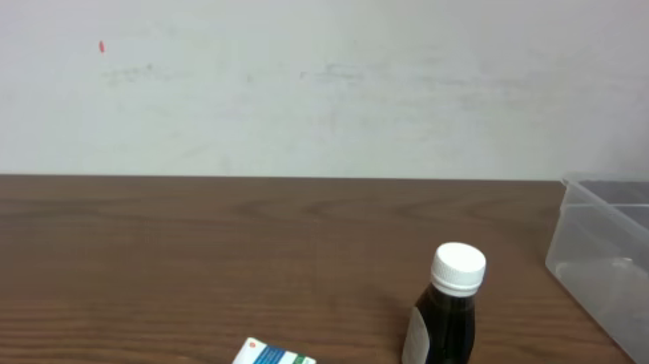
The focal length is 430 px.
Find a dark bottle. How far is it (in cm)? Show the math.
Position in the image: (439, 336)
Edges: (411, 317), (474, 331)
Apparent size = √((474 - 411)² + (331 - 317)²) = 65 px
Actual size ≈ 3.9 cm
Distance from the camera = focal length × actual size / apparent size = 430 × 3.9 / 65 = 25.8 cm
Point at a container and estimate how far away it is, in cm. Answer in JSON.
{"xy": [640, 262], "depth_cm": 32.2}
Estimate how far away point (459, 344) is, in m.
0.268
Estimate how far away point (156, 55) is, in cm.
53.1
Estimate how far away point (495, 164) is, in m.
0.632
